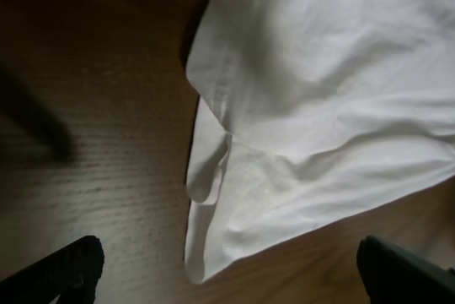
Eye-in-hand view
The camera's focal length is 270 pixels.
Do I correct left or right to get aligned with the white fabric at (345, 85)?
right

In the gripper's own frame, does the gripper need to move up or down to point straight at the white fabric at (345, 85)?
up

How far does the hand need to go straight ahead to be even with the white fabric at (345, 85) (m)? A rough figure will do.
~0.11m

